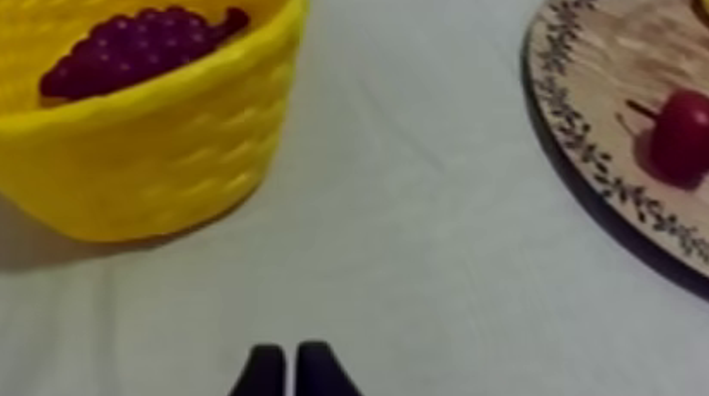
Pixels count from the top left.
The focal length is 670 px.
- point (67, 69) distance from viewpoint: 382mm
- the yellow basket @ (126, 143) camera distance: 273mm
- real distance point (424, 209) to the yellow basket @ (126, 143): 163mm
- point (47, 298) depth: 329mm
- point (307, 152) depth from viewpoint: 387mm
- closer to viewer point (424, 209) vs point (575, 333): Point (575, 333)
- camera depth of point (649, 43): 441mm
- line length point (575, 333) to point (649, 43): 243mm
